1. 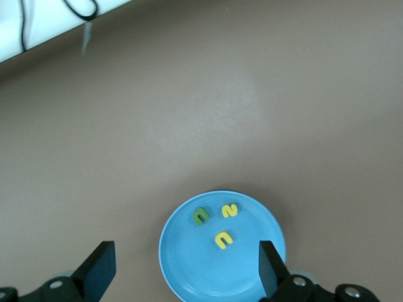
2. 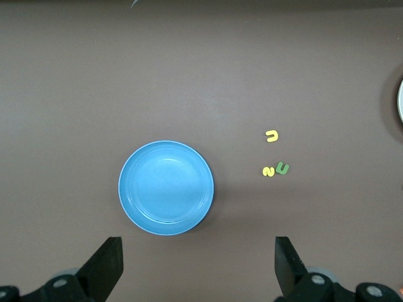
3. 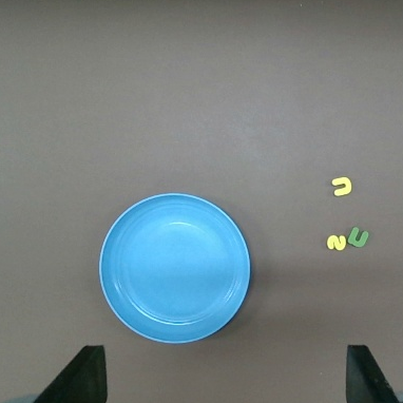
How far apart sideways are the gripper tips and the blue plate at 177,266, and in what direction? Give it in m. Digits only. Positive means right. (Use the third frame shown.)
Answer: -0.094
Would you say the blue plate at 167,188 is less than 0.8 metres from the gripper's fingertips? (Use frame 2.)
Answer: yep
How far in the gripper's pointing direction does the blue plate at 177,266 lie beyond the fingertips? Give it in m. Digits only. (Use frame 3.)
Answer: 0.387
